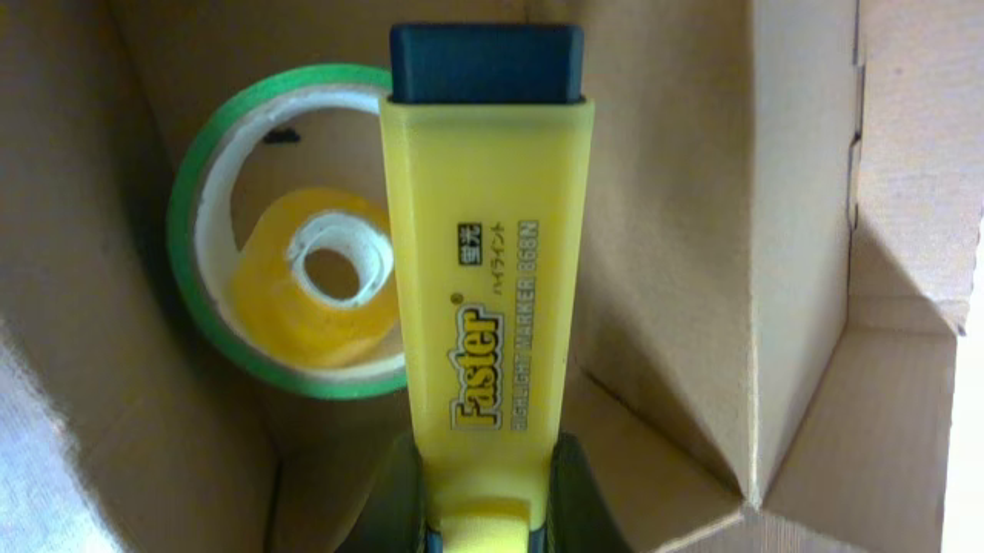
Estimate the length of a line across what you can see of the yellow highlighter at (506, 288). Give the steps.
True size: about 2.3 cm
Endpoints: (398, 288), (574, 288)
Size in the image = 574 - 398 = 176 px
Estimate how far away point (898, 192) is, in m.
0.195
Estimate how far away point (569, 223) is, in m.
0.061
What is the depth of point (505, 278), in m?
0.064
